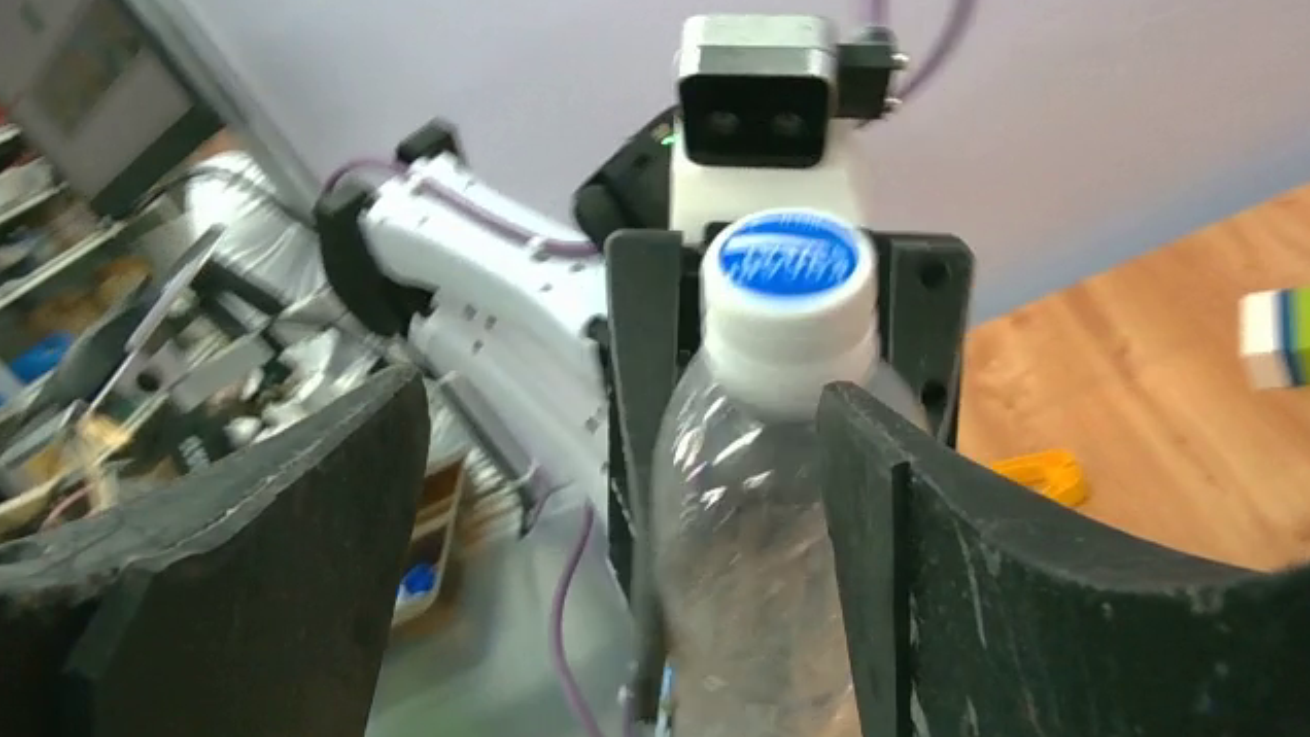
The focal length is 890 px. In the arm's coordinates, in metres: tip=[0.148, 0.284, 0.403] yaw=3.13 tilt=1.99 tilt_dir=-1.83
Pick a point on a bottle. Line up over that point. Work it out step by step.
Bottle: at (763, 729)
Where the gripper would land: (755, 600)
Gap right in the picture ≈ -0.015 m
Gap up in the picture ≈ 0.004 m
Picture right, in the arm's axes = (cos(yaw), sin(yaw)) = (cos(3.13), sin(3.13)) = (-1.000, 0.012)
Picture up, in the arm's axes = (-sin(yaw), cos(yaw)) = (-0.012, -1.000)
Move = gap right × picture right + gap up × picture up = -0.015 × (-1.000, 0.012) + 0.004 × (-0.012, -1.000) = (0.015, -0.004) m
New position = tip + move = (0.148, 0.284) + (0.015, -0.004) = (0.163, 0.280) m
Length of the move = √(0.015² + (-0.004)²) = 0.016 m
Lined up before moving (within 0.02 m)? 0.016 < 0.02, so yes
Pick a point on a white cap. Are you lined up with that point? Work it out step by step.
White cap: at (787, 268)
Where the gripper would land: (755, 600)
Gap right in the picture ≈ 0.034 m
Gap up in the picture ≈ 0.010 m
Picture right, in the arm's axes = (cos(yaw), sin(yaw)) = (cos(3.13), sin(3.13)) = (-1.000, 0.012)
Picture up, in the arm's axes = (-sin(yaw), cos(yaw)) = (-0.012, -1.000)
Move = gap right × picture right + gap up × picture up = 0.034 × (-1.000, 0.012) + 0.010 × (-0.012, -1.000) = (-0.034, -0.010) m
New position = tip + move = (0.148, 0.284) + (-0.034, -0.010) = (0.114, 0.274) m
Length of the move = √((-0.034)² + (-0.010)²) = 0.035 m
Lined up (within 0.02 m)? 0.035 ≥ 0.02, so no
